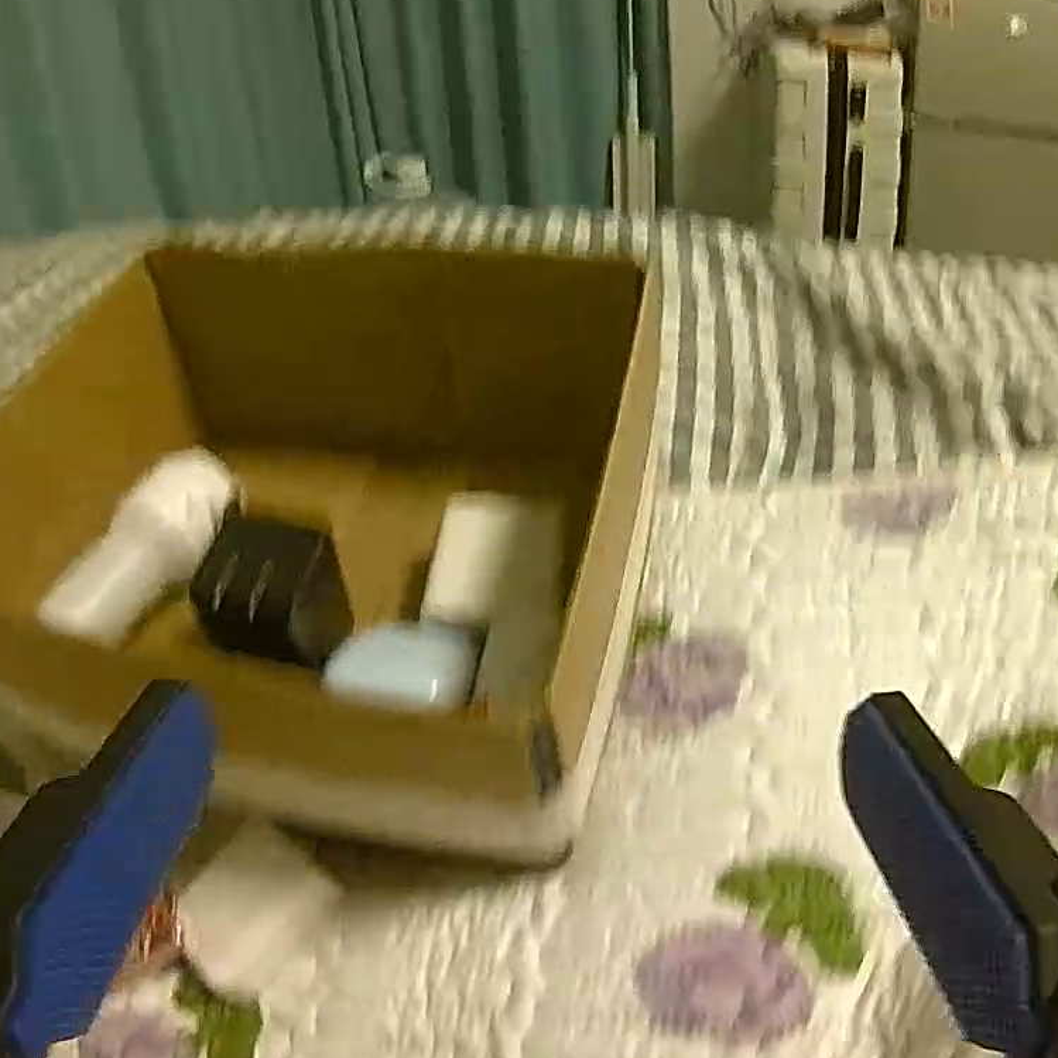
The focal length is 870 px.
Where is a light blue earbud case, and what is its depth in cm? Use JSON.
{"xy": [404, 664], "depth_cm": 27.6}
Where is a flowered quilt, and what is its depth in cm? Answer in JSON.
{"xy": [1026, 747], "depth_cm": 24.0}
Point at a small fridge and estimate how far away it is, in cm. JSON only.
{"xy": [997, 110], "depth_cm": 145.6}
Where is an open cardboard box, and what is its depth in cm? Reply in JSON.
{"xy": [377, 760], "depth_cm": 19.8}
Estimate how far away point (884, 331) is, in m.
0.393
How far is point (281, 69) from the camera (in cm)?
195.7
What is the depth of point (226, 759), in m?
0.220
